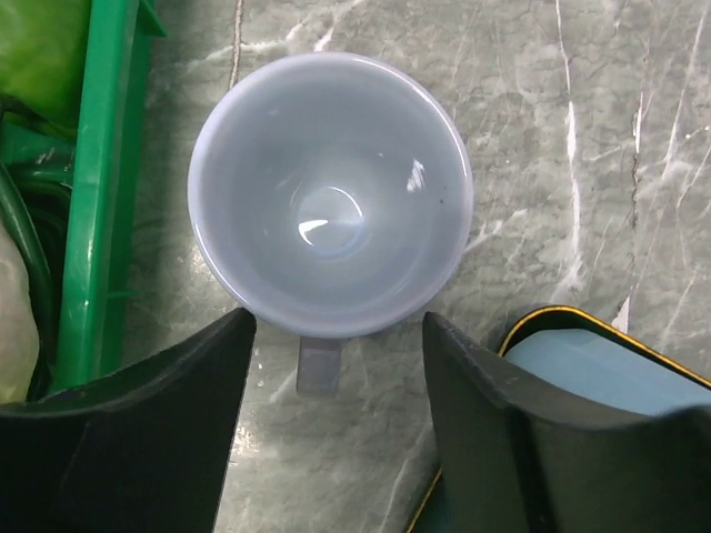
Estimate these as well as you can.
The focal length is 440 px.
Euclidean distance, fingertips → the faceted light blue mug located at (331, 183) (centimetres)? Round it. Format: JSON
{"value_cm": 8}
